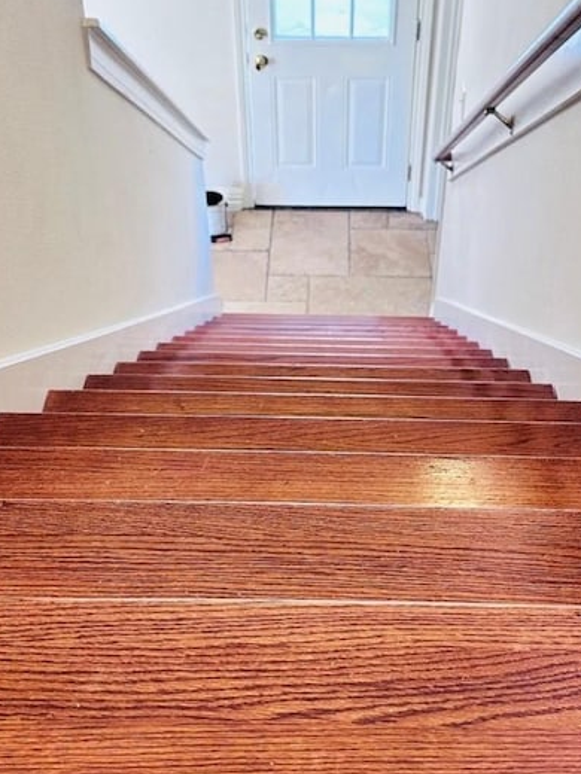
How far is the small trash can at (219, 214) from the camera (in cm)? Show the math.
Endpoints: (216, 190), (221, 242)
True size ≈ 32.8 cm
Size in the image = √((221 − 216)² + (242 − 190)²) = 52 px
Focal length ≈ 760 px
Depth = focal length × true size ÷ size in the image = 760 × 32.8 ÷ 52 = 479.4 cm
